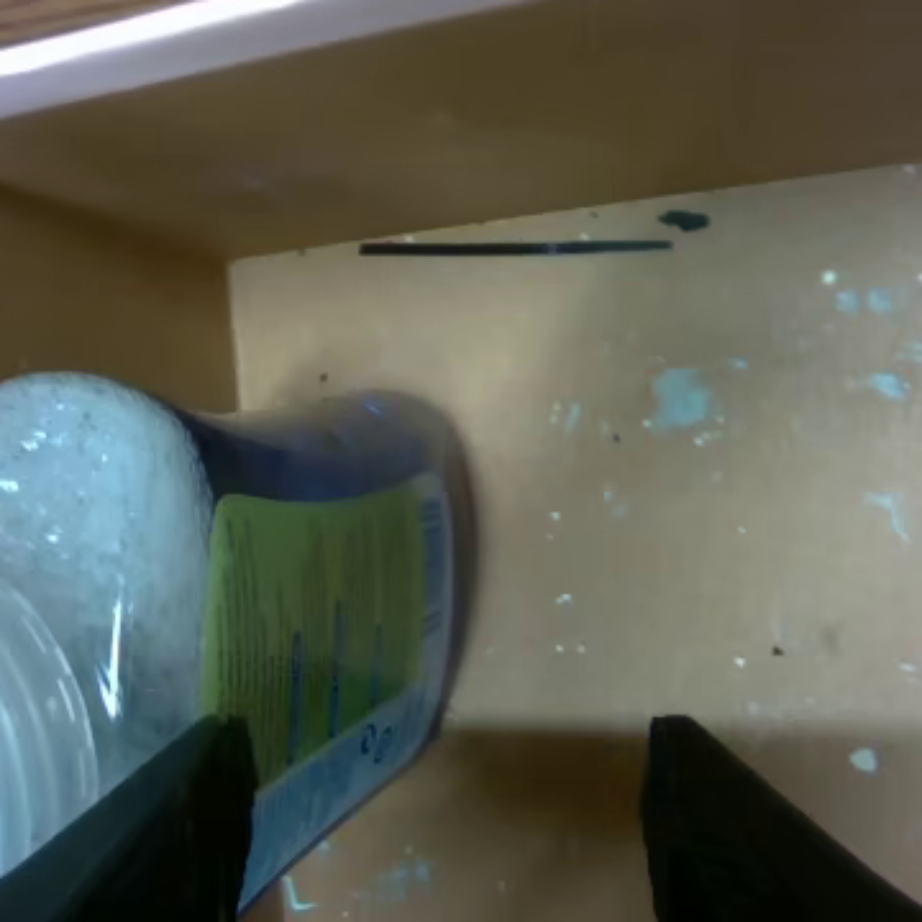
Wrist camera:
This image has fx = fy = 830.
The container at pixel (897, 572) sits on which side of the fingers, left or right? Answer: Right
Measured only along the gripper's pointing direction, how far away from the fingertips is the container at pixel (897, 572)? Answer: ~2.7 inches
